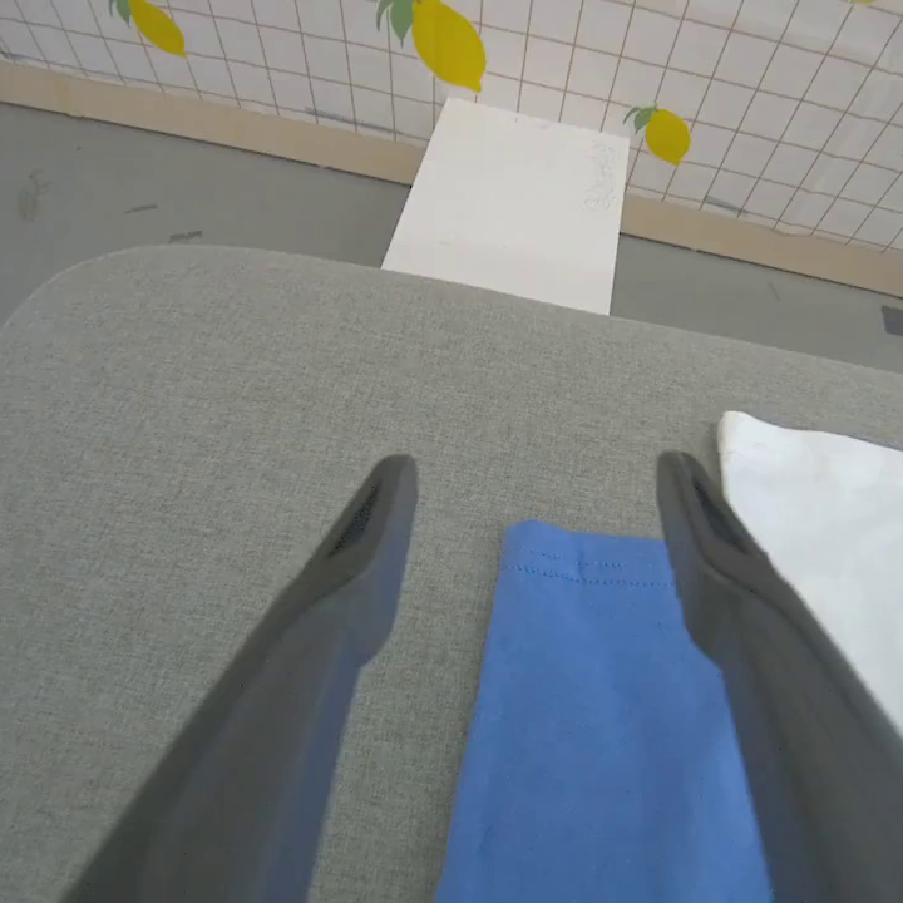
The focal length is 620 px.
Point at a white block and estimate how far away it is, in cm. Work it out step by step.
Pixel: (516, 200)
Edge pixels: (413, 181), (620, 224)
Span in the image = √((620 - 413)² + (224 - 181)²) = 211 px
Actual span ≈ 22.3 cm
Distance from the camera = focal length · actual span / span in the image = 620 · 22.3 / 211 = 65.5 cm
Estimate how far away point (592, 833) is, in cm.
19.4
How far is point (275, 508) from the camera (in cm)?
24.5
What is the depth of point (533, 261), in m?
0.619
